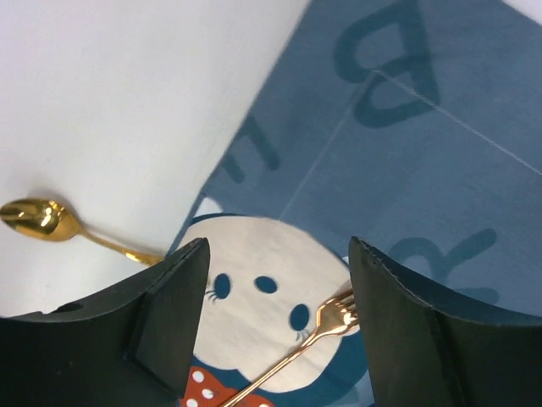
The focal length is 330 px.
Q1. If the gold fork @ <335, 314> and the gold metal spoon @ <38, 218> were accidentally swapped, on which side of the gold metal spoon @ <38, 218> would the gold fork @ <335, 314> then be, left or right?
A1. left

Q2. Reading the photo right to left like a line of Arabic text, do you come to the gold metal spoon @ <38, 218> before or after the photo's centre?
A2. after

